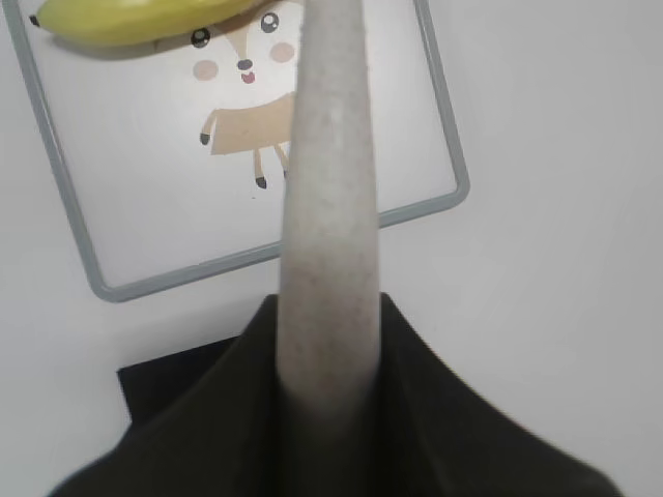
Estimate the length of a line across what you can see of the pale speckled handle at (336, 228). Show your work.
Actual size: about 1.7 cm
Edge pixels: (283, 226), (377, 230)
Apparent size = sqrt((377 - 283)^2 + (230 - 226)^2) = 94 px
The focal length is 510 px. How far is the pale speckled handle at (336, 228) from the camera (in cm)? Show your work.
Depth = focal length * actual size / apparent size = 510 * 1.7 / 94 = 9.2 cm
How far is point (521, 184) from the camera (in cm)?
30.7
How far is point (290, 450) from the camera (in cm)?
8.7
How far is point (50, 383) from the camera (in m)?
0.289
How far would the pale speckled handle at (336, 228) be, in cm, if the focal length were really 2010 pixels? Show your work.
Depth = focal length * actual size / apparent size = 2010 * 1.7 / 94 = 36.4 cm
